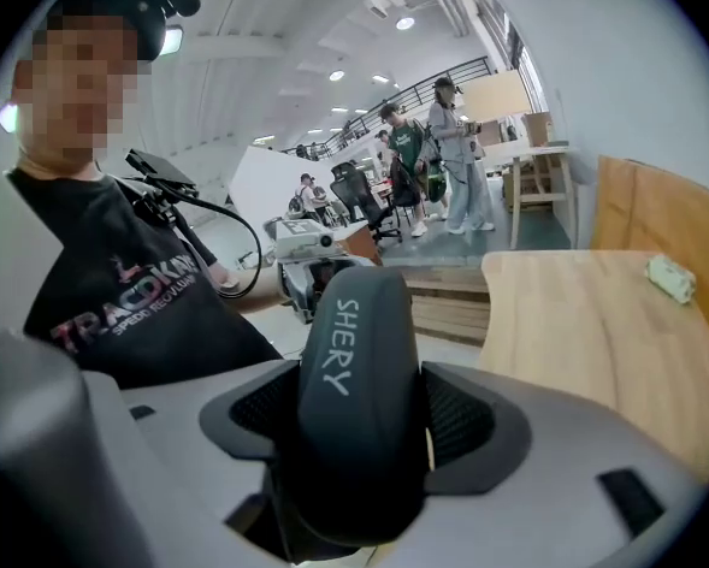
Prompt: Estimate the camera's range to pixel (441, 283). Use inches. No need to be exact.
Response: It's about 57 inches away.

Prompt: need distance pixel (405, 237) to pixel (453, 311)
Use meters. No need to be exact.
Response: 1.48 meters or so.

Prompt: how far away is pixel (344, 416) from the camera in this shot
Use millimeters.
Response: The depth is 76 millimeters.

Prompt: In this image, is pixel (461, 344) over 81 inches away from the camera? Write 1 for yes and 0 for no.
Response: 0

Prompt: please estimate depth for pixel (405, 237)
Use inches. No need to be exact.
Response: The camera is 96 inches from pixel (405, 237).

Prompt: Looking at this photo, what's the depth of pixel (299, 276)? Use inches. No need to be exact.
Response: It's about 8 inches away.

